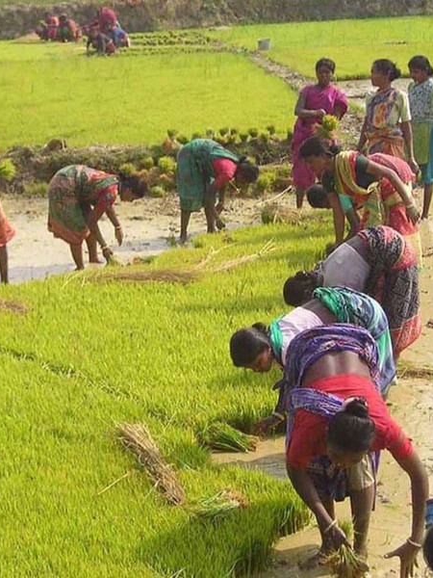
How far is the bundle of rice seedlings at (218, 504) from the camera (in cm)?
455.9
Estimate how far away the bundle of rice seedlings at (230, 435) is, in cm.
538.3
